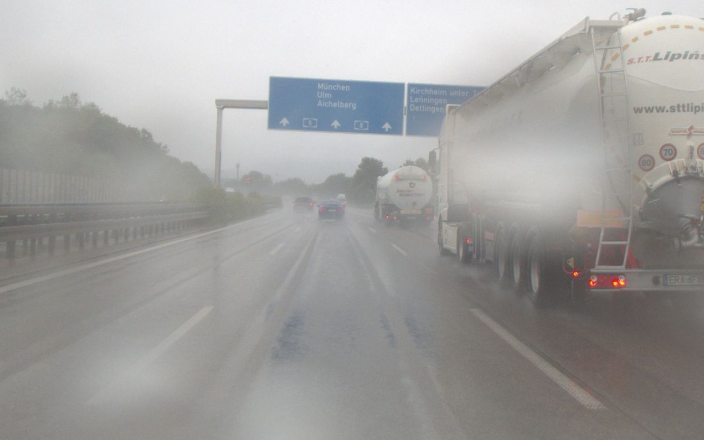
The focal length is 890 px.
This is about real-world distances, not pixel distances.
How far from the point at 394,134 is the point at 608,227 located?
5611 centimetres

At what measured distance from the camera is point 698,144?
9505 millimetres

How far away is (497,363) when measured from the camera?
991 cm

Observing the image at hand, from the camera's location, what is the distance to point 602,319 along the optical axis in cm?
992

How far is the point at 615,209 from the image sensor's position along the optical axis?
1008 cm

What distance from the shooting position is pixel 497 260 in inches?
403

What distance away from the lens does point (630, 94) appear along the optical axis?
987 cm

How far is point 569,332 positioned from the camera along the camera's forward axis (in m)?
9.81

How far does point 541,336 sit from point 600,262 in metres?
1.10

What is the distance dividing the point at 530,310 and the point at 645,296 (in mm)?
1251

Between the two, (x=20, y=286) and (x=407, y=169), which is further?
(x=407, y=169)

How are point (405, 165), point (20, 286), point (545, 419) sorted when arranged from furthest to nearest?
point (405, 165)
point (20, 286)
point (545, 419)

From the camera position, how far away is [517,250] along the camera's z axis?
33.5ft

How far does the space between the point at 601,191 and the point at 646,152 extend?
652 millimetres

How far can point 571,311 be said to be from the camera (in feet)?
32.7

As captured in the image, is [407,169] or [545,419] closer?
[545,419]

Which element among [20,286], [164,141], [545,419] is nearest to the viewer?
[545,419]

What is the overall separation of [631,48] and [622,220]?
5.98 ft

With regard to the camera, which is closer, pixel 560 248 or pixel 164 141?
pixel 560 248

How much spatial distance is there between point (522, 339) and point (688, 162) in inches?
101

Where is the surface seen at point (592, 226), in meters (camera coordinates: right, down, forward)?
(2.71, 0.07, 10.03)

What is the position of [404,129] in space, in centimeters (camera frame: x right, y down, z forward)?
(388, -636, 6586)

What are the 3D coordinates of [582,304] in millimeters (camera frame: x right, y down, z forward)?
(2558, 895, 9927)
